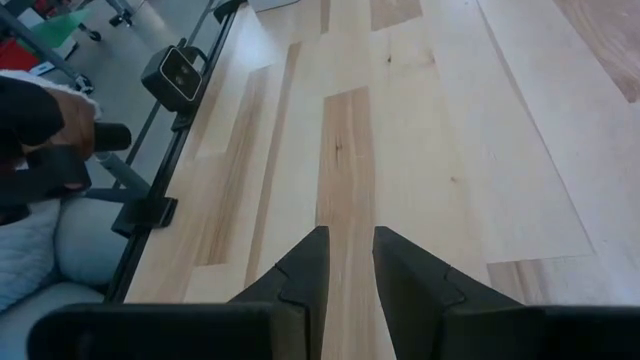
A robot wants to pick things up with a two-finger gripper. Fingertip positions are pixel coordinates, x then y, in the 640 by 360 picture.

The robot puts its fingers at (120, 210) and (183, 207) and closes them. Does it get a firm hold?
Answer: Yes

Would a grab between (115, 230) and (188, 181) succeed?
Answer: No

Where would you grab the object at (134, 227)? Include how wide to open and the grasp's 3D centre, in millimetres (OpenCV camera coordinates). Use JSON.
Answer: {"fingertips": [[116, 210], [182, 220]], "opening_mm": 86, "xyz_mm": [-145, 26, 268]}

